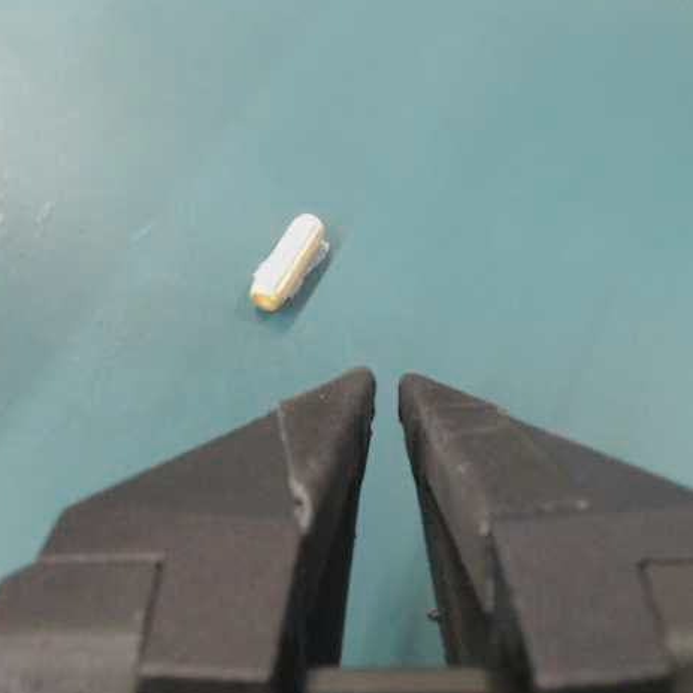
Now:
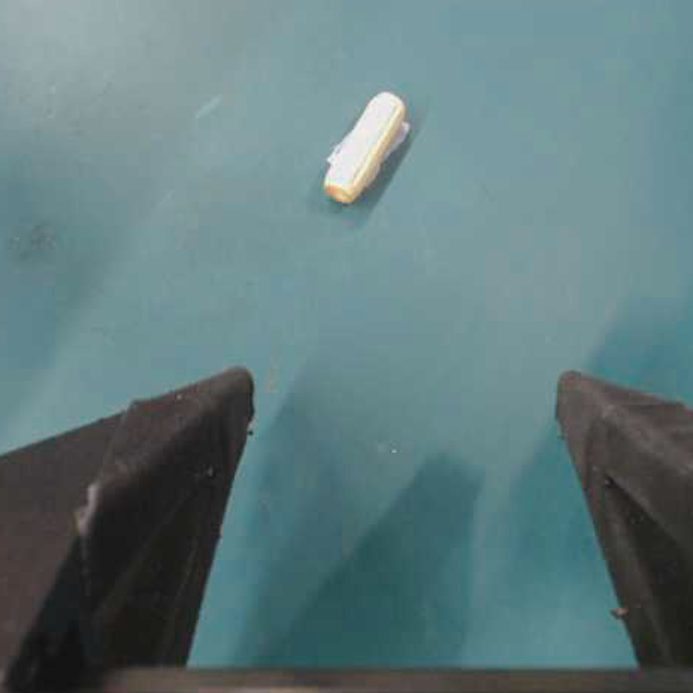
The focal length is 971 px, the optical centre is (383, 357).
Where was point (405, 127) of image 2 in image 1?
[325, 246]
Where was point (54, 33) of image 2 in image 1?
[0, 172]
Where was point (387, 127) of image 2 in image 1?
[307, 244]
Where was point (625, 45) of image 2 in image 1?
[523, 174]
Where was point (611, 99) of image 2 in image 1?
[514, 218]
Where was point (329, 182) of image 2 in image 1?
[255, 292]
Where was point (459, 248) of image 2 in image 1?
[380, 349]
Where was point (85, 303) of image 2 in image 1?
[20, 406]
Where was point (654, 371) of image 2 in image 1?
hidden
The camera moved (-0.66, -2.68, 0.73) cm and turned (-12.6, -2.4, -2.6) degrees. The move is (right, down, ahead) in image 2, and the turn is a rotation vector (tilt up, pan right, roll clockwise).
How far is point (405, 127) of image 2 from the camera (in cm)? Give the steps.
Same point in image 1: (325, 246)
Lens distortion: small
With the camera's turn undone = (325, 246) rotated by (12.6, 2.4, 2.6) degrees = (374, 19)
Disparity in y = 19 − 127 = -108 px
Pixels from centre = 19 − 357 = -338 px
Depth = (focal length × move down − pixels from centre × move ahead) / disparity = (971 × (-2.68) − (-338) × 0.73) / (-108) = (-2602.28 − (-246.74)) / (-108) = -2355.54 / (-108) = 21.8 cm
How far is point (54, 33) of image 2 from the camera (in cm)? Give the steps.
Same point in image 1: (0, 172)
Lens distortion: small
With the camera's turn undone = (0, 172) rotated by (12.6, 2.4, 2.6) degrees = (35, -76)
Disparity in y = -76 − 33 = -109 px
Pixels from centre = -76 − 357 = -433 px
Depth = (focal length × move down − pixels from centre × move ahead) / disparity = (971 × (-2.68) − (-433) × 0.73) / (-109) = (-2602.28 − (-316.09)) / (-109) = -2286.19 / (-109) = 21.0 cm
